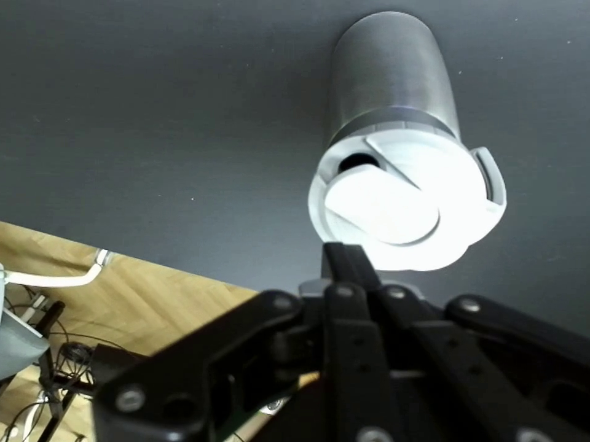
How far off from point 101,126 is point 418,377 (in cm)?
50.2

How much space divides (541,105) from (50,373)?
223.2cm

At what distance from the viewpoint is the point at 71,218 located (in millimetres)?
600

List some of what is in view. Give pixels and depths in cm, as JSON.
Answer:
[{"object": "lid", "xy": [452, 166], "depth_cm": 21.8}]

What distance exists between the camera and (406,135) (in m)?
0.217

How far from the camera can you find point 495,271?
1.849 feet

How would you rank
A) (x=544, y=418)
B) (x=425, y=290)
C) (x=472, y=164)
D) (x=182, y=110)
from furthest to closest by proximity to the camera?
(x=425, y=290) → (x=182, y=110) → (x=472, y=164) → (x=544, y=418)

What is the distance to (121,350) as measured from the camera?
83.00 inches

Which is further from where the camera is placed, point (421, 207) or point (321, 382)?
point (421, 207)

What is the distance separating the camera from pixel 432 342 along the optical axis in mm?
100

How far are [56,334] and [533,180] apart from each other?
217.5 cm

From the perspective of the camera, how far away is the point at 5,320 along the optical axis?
1.318 metres

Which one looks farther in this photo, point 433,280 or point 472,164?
point 433,280

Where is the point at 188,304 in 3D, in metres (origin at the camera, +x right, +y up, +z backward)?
(-0.440, -0.344, -1.831)

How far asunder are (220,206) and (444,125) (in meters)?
0.356

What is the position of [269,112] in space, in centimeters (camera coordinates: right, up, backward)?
(-2.7, 11.4, -47.4)

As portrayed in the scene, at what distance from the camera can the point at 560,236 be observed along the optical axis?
523 millimetres

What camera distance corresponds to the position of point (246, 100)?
469mm
